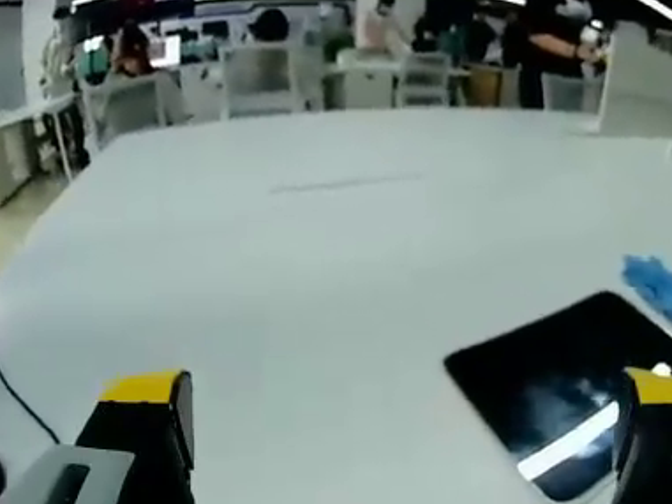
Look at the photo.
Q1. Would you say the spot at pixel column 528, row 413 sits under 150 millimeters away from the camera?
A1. No.

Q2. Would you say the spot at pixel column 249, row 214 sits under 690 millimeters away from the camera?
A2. Yes.

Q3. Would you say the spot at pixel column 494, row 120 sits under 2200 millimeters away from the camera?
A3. Yes.

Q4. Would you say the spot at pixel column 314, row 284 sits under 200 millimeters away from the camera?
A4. No.

